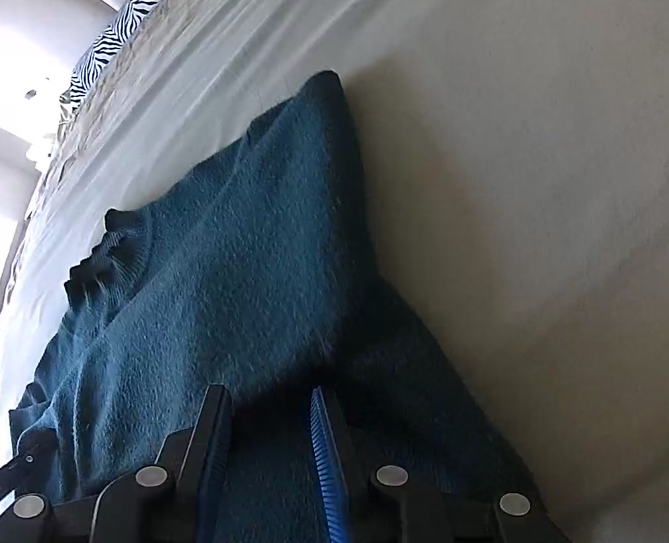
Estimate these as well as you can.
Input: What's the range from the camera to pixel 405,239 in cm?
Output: 15.7 cm
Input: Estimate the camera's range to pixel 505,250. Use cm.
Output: 13.2 cm
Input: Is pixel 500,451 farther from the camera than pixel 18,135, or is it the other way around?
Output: pixel 18,135
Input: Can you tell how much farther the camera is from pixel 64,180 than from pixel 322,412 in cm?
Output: 65.6 cm
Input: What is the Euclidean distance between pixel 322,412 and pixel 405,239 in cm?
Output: 7.9 cm
